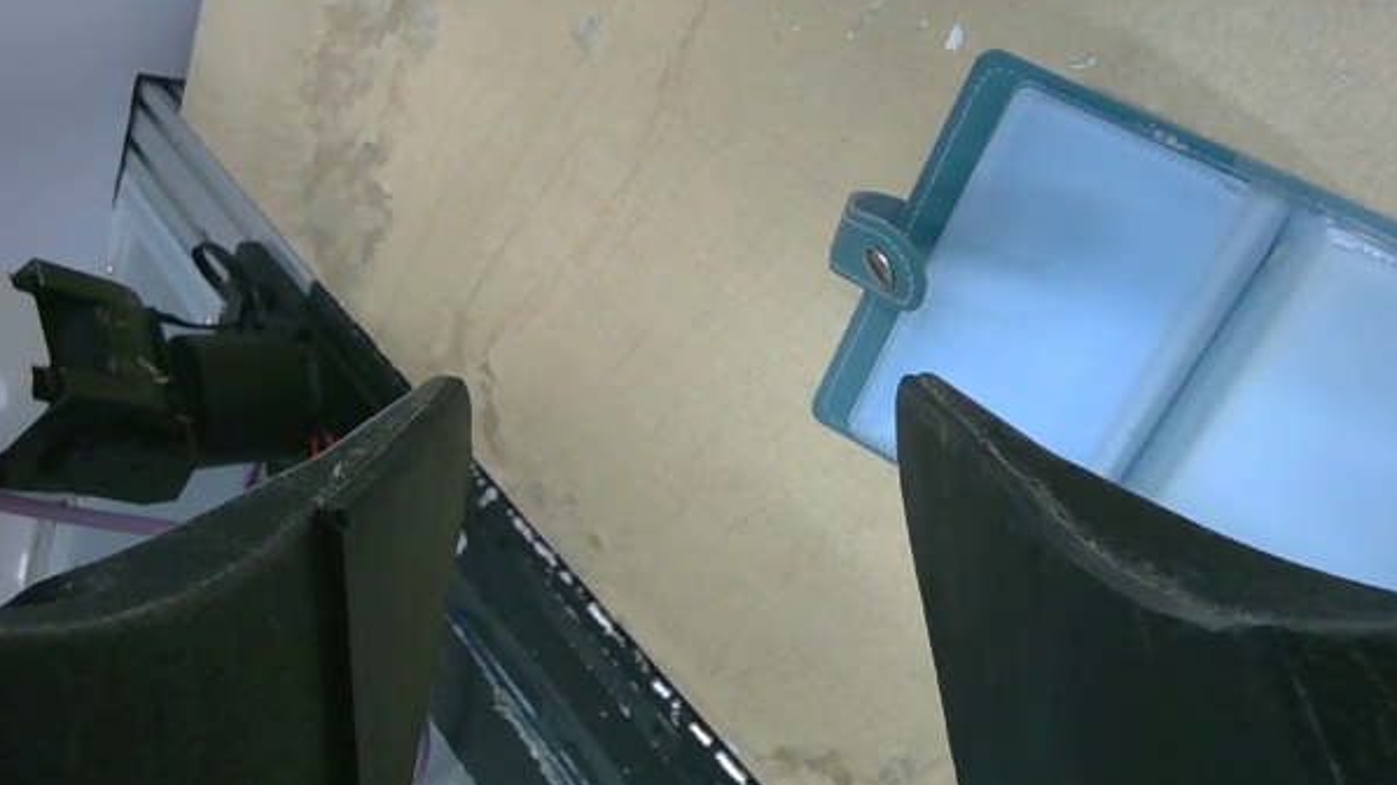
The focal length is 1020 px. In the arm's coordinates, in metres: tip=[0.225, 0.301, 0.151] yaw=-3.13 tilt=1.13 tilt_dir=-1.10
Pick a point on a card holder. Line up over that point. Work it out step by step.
Card holder: at (1356, 400)
Where the gripper would land: (1050, 371)
Gap right in the image ≈ 0.063 m
Gap up in the image ≈ -0.005 m
Image right, in the arm's axes = (cos(yaw), sin(yaw)) = (cos(-3.13), sin(-3.13)) = (-1.000, -0.012)
Image up, in the arm's axes = (-sin(yaw), cos(yaw)) = (0.012, -1.000)
Move = gap right × image right + gap up × image up = 0.063 × (-1.000, -0.012) + (-0.005) × (0.012, -1.000) = (-0.063, 0.004) m
Goal = tip + move = (0.225, 0.301) + (-0.063, 0.004) = (0.162, 0.305) m
Length of the move = √((-0.063)² + 0.004²) = 0.063 m
Lined up before moving (within 0.02 m)? 0.063 ≥ 0.02, so no
